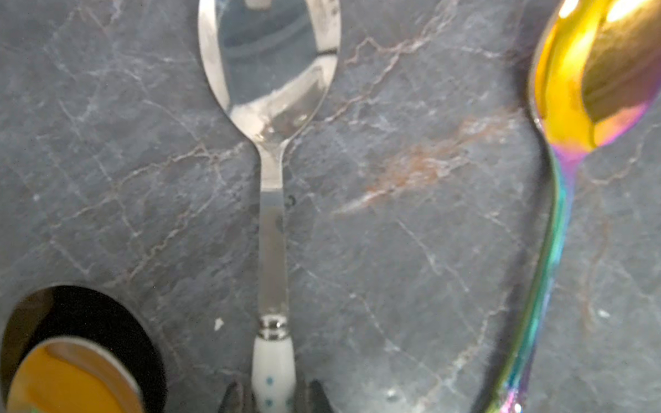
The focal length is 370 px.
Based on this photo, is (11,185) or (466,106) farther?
(466,106)

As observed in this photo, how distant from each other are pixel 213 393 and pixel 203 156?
0.059m

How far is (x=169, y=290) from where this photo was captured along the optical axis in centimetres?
9.5

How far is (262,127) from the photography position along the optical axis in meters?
0.097

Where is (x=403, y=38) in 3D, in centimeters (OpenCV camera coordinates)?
(2.0, -4.5, 10.9)

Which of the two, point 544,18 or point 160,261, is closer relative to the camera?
point 160,261

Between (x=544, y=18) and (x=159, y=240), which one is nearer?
(x=159, y=240)

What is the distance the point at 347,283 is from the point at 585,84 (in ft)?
0.257

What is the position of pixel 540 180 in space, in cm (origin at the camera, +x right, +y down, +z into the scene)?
(5.8, -0.7, 11.6)

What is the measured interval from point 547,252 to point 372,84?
0.215 ft

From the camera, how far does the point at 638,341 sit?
121 millimetres

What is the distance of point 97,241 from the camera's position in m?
0.091

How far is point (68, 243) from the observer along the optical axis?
0.294 feet

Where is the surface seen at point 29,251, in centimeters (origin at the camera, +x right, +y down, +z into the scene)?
(-8.0, 1.1, 8.8)

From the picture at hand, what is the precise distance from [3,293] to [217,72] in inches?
3.10

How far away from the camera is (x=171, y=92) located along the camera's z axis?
9.5cm

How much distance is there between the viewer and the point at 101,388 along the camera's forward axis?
7.7 cm

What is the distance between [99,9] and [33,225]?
0.190 ft

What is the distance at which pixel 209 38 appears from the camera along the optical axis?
94mm

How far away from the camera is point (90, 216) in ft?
0.298

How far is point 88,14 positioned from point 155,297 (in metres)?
0.075
